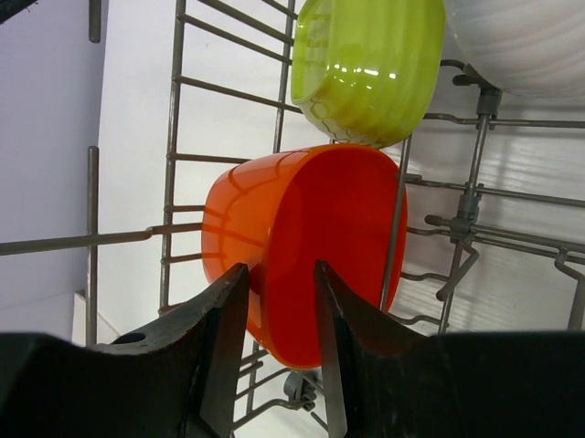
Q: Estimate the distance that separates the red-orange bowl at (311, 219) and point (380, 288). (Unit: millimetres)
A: 60
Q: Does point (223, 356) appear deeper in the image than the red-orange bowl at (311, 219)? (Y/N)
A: N
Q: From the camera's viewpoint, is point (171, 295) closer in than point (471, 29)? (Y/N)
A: N
